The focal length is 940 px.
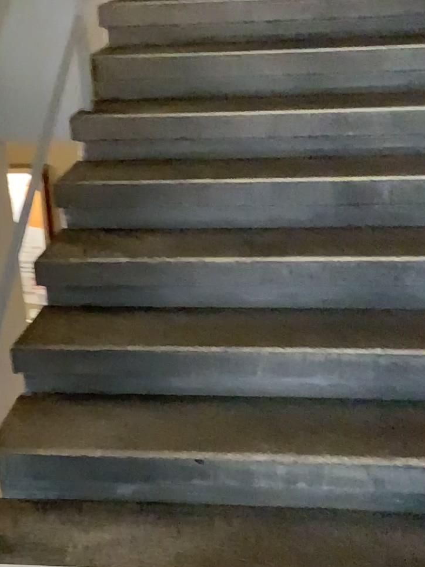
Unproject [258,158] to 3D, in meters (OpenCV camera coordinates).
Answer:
(0.16, -0.42, 3.15)

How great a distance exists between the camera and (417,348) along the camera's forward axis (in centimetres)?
254

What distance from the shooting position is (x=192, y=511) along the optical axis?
2.41 m

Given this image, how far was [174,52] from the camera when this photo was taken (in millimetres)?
3480

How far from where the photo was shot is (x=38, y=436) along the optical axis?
8.05 feet

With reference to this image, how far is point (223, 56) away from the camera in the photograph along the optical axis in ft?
11.3

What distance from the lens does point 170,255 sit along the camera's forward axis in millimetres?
2872

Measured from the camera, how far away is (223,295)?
2773 mm

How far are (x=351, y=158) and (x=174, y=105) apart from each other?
68 cm

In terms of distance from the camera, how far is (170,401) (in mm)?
2597

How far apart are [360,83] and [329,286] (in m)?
0.94

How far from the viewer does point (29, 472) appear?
8.04 feet

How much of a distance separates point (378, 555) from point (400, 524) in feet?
0.40

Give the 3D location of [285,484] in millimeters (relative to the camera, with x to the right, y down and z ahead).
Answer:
(182, 502, 2359)

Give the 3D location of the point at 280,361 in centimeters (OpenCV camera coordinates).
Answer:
(19, 21, 257)
